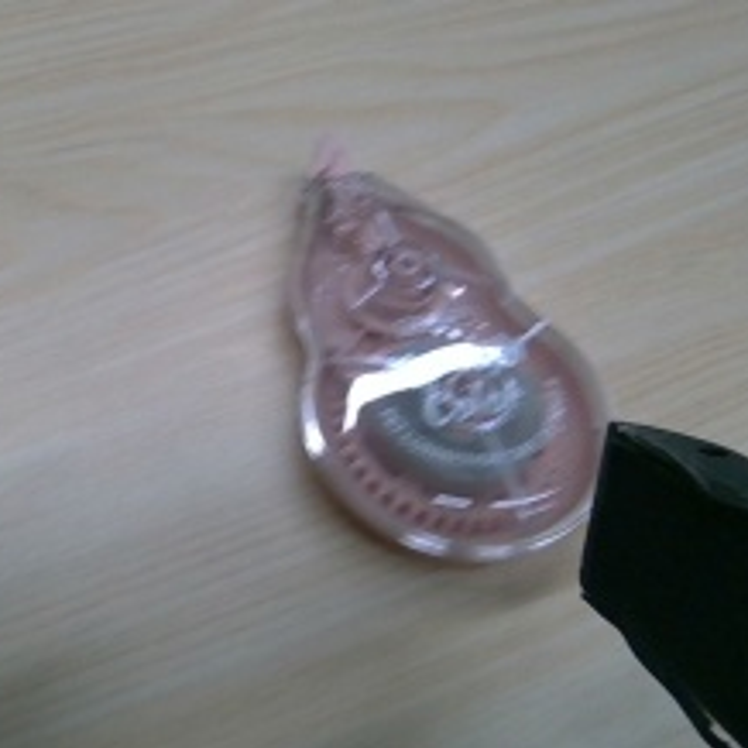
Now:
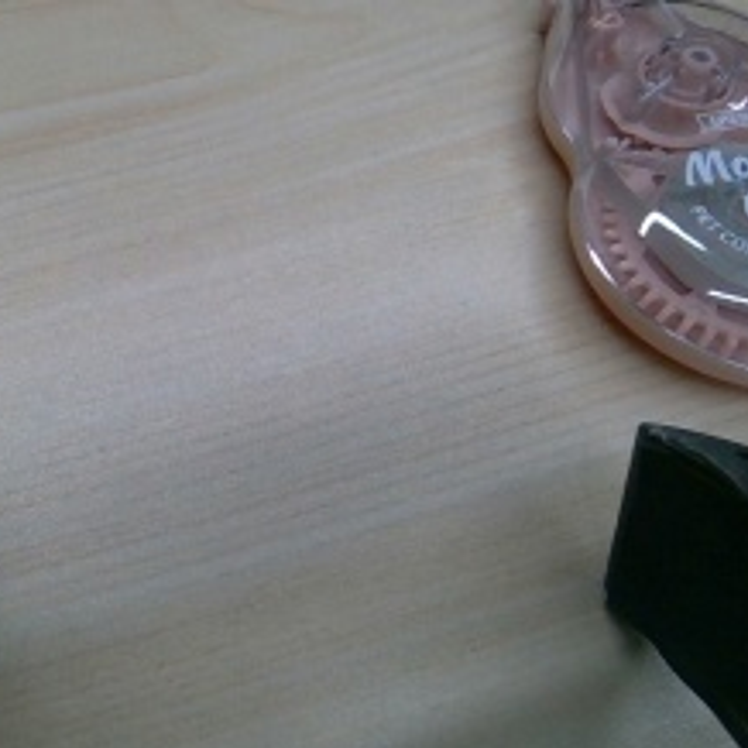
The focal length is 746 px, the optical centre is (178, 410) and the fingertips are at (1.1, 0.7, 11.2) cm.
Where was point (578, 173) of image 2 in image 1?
[311, 364]
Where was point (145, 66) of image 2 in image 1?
out of view
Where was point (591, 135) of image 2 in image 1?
[323, 328]
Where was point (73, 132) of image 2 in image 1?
out of view
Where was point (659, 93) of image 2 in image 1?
[377, 292]
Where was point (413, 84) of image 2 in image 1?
[186, 274]
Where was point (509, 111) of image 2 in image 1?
[268, 297]
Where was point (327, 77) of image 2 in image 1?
[111, 271]
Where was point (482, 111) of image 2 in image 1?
[244, 299]
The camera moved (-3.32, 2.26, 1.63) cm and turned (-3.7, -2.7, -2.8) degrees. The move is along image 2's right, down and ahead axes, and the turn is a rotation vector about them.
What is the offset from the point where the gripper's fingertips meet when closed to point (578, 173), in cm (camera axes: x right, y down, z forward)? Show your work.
Same point in image 1: (311, 364)
Lens distortion: small
Without the rotation = (311, 364) rotated by (3.7, 2.7, 2.8) degrees = (352, 322)
Parallax in x = 352 − 578 = -226 px
Pixels from centre = 352 − 178 = 174 px
Depth = (focal length × move right − pixels from centre × move ahead) ÷ parallax = (746 × (-3.32) − 174 × 1.63) ÷ (-226) = (-2476.72 − 283.62) ÷ (-226) = -2760.34 ÷ (-226) = 12.2 cm
Right of the camera = (x − centre x) × depth ÷ focal length = (578 − 178) × 12.2 ÷ 746 = 6.5 cm
Down from the camera = (y − centre y) × depth ÷ focal length = (173 − 410) × 12.2 ÷ 746 = -3.9 cm
From the fingertips = (right, down, depth) − fingertips = (6.5, -3.9, 12.2) − (1.1, 0.7, 11.2) = (5.4, -4.6, 1.0) cm
Between the fingers? no
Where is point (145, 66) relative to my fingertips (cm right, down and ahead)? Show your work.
Same point in image 1: out of view, so can't triangulate
Depth ≈ 14.1 cm
Right of the camera = (x − centre x) × depth ÷ focal length = (145 − 178) × 14.1 ÷ 746 = -0.6 cm
Down from the camera = (y − centre y) × depth ÷ focal length = (66 − 410) × 14.1 ÷ 746 = -6.5 cm
From the fingertips = (right, down, depth) − fingertips = (-0.6, -6.5, 14.1) − (1.1, 0.7, 11.2) = (-1.7, -7.2, 2.9) cm
Between the fingers? no
